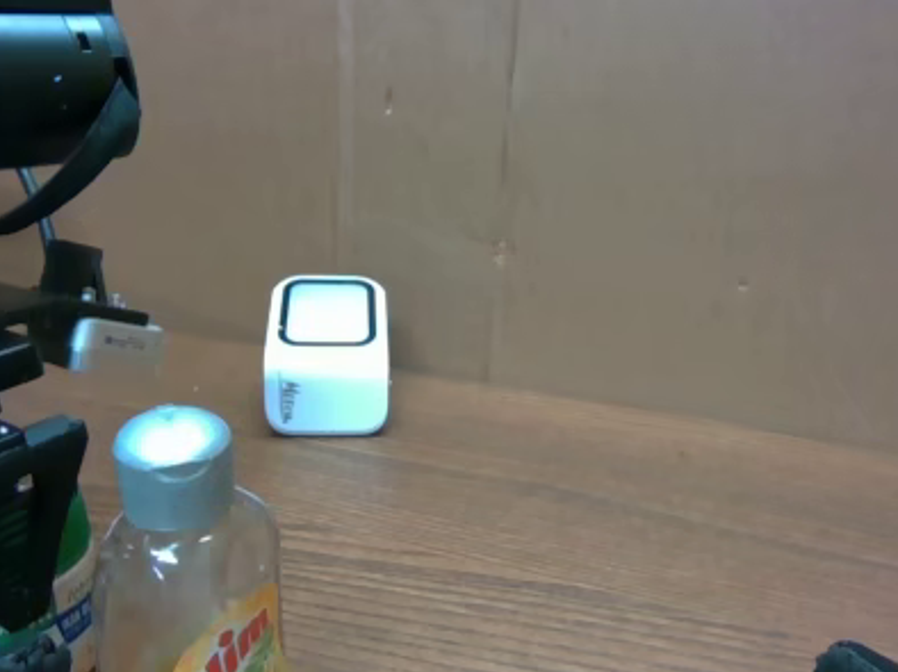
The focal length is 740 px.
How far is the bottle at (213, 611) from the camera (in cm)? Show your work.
True span ≈ 5.2 cm
Endpoints: (99, 621), (278, 606)
Span in the image = √((278 - 99)² + (621 - 606)²) = 180 px
Depth = focal length · true span / span in the image = 740 · 5.2 / 180 = 21.4 cm
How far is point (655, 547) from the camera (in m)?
0.445
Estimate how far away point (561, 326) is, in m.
0.623
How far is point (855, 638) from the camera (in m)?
0.381
